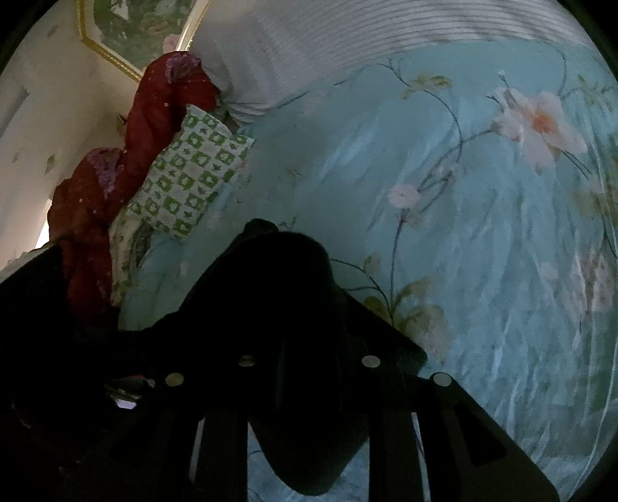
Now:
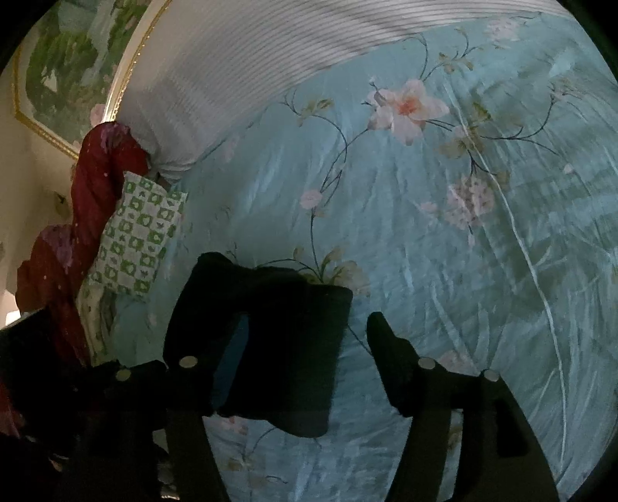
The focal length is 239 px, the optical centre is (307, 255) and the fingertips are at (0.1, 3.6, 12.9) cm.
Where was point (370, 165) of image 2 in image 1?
[490, 181]
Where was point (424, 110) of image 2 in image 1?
[560, 136]
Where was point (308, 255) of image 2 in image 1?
[384, 273]
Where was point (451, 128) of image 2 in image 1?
[587, 175]
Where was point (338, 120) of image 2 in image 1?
[455, 107]
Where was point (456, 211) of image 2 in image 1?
[575, 293]
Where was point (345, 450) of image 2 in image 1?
out of view
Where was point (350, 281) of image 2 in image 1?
[428, 334]
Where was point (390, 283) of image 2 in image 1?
[474, 357]
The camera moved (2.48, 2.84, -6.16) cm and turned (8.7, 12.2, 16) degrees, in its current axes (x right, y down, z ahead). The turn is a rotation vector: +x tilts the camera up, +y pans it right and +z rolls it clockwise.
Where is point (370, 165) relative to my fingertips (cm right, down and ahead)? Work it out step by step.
Match in image 1: (490, 181)
Lens distortion: too large to triangulate
Depth by eye ≈ 23.6 cm
Right of the camera ≈ 6.8 cm
Down from the camera ≈ -9.6 cm
Offset = (right, down, depth) - fingertips = (6.8, -9.6, 23.6) - (0.1, 3.6, 12.9) = (6.7, -13.2, 10.7) cm
If I closed now, would that point be between the fingertips? no
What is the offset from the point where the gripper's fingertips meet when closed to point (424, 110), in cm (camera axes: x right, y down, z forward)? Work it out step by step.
Match in image 1: (560, 136)
Lens distortion: too large to triangulate
Depth by eye ≈ 21.0 cm
Right of the camera ≈ 13.3 cm
Down from the camera ≈ -16.5 cm
Offset = (right, down, depth) - fingertips = (13.3, -16.5, 21.0) - (0.1, 3.6, 12.9) = (13.2, -20.1, 8.1) cm
If I closed now, would that point be between the fingertips? no
